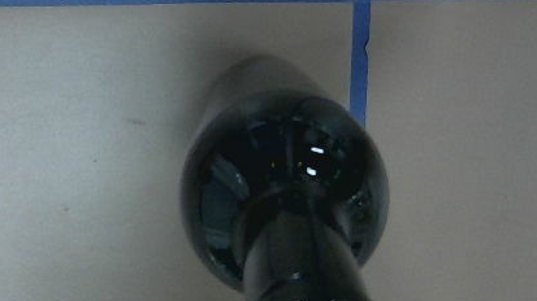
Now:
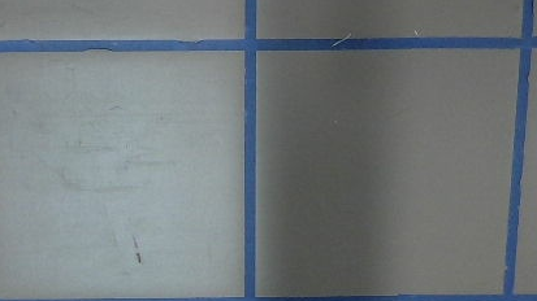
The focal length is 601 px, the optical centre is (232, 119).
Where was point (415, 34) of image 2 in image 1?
out of view
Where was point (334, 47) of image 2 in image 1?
[65, 1]
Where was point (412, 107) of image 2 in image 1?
[192, 93]
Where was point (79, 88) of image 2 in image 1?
out of view
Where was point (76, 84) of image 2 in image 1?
out of view
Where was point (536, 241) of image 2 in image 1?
[386, 289]
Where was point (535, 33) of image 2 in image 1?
out of view
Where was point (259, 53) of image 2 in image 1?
out of view
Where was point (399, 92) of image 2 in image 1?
[170, 71]
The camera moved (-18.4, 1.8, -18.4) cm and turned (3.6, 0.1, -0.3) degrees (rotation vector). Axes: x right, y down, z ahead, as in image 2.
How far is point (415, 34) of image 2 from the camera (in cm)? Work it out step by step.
Same point in image 1: out of view, so can't triangulate
Depth ≈ 52.5 cm
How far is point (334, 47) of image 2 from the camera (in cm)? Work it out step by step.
Same point in image 1: (65, 1)
Lens distortion: small
With the camera's turn undone = (65, 1) rotated by (-3.6, -0.1, 0.3) degrees = (66, 39)
Shift in x = 66 − 334 = -268 px
Pixels from centre = 66 − 232 = -166 px
Depth = (focal length × move right − pixels from centre × move ahead) / shift = (601 × (-18.4) − (-166) × (-18.4)) / (-268) = (-11058.4 − 3054.4) / (-268) = -14112.8 / (-268) = 52.7 cm
